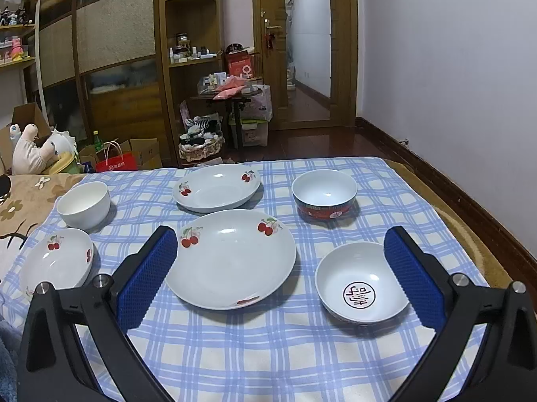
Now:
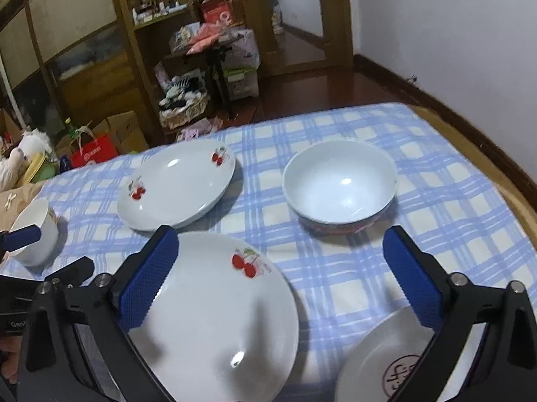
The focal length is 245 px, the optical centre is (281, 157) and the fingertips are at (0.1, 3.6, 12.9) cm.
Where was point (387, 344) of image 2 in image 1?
[345, 271]
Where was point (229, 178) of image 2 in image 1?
[254, 189]
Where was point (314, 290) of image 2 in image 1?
[305, 245]
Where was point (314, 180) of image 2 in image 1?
[310, 188]
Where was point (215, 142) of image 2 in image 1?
[244, 167]
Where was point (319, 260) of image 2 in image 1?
[309, 230]
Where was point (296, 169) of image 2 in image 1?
[299, 182]
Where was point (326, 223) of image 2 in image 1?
[315, 205]
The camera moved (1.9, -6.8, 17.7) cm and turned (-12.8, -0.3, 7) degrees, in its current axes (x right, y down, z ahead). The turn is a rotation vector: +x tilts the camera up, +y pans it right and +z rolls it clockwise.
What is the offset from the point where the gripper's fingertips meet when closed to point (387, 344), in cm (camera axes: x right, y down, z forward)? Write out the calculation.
Same point in image 1: (345, 271)
Lens distortion: too large to triangulate
Depth ≈ 12.6 cm
Right of the camera ≈ 7.7 cm
Down from the camera ≈ 13.6 cm
From the fingertips = (right, down, depth) − fingertips = (7.7, 13.6, 12.6) − (0.1, 3.6, 12.9) = (7.6, 10.0, -0.3) cm
Would the fingertips close on that exact spot? no
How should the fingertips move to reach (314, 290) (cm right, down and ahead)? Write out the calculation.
Same point in image 1: (305, 245)
Lens distortion: too large to triangulate
Depth ≈ 18.3 cm
Right of the camera ≈ 2.8 cm
Down from the camera ≈ 11.2 cm
From the fingertips = (right, down, depth) − fingertips = (2.8, 11.2, 18.3) − (0.1, 3.6, 12.9) = (2.7, 7.6, 5.4) cm
Would the fingertips close on that exact spot? no
